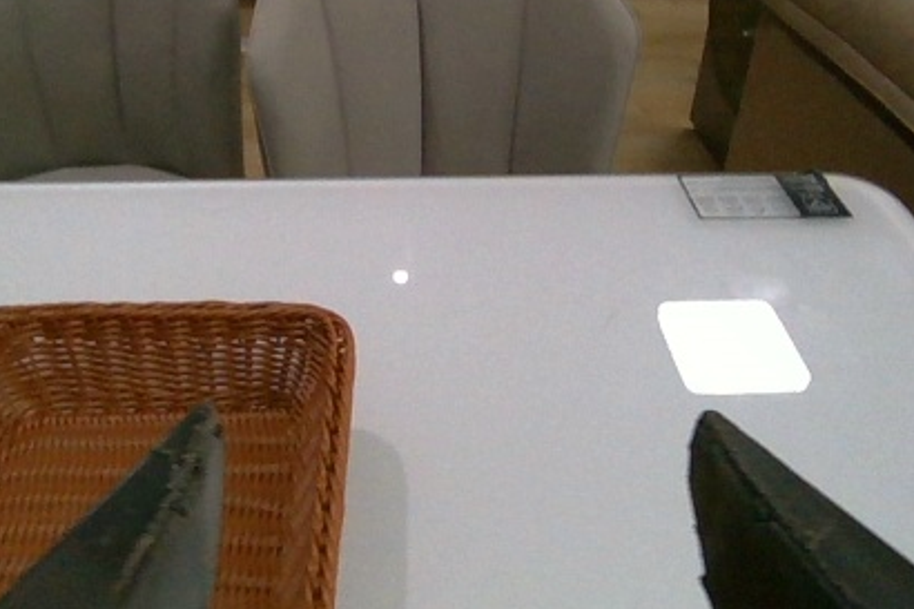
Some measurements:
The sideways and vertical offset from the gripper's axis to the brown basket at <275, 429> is 72 millimeters to the left and 286 millimeters down.
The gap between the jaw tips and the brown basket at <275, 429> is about 431 millimeters.
